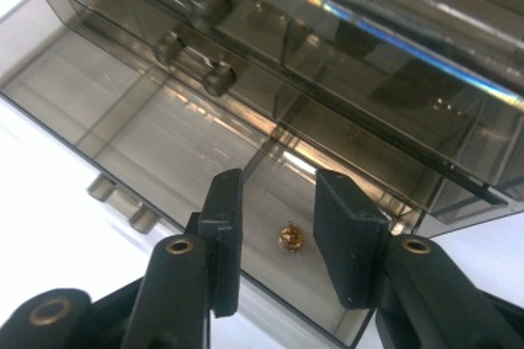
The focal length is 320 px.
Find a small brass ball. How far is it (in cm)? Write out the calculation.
Position in the image: (288, 236)
Endpoints: (281, 229), (301, 248)
Size in pixels = √((301 − 281)² + (248 − 229)²) = 28 px
Actual size ≈ 1.3 cm
Depth = focal length × actual size ÷ size in pixels = 320 × 1.3 ÷ 28 = 14.9 cm
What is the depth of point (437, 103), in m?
0.08
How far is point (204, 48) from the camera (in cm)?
11.9
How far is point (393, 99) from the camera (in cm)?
8.6
